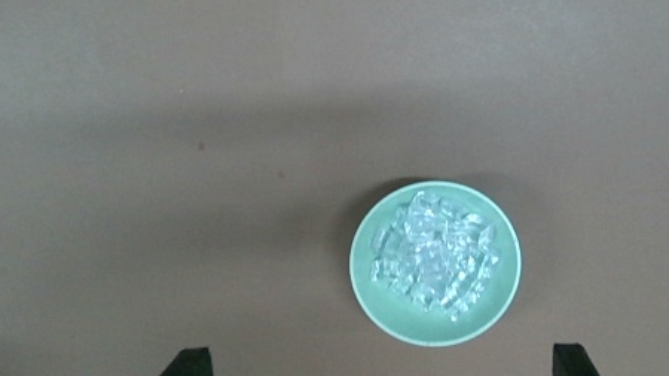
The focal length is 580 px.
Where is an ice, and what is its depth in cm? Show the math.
Pixel: (436, 251)
Endpoints: (382, 227), (487, 279)
Size in the image = sqrt((487 - 382)^2 + (279 - 227)^2) = 117 px
Real size ≈ 9.9 cm
Distance from the camera = focal length * real size / size in the image = 580 * 9.9 / 117 = 49.1 cm
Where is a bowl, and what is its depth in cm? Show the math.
Pixel: (422, 329)
Endpoints: (350, 263), (521, 263)
Size in the image = 521 - 350 = 171 px
Real size ≈ 13.8 cm
Distance from the camera = focal length * real size / size in the image = 580 * 13.8 / 171 = 46.8 cm
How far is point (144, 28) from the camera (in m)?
0.476
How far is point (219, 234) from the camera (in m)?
0.501
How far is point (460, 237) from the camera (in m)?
0.480
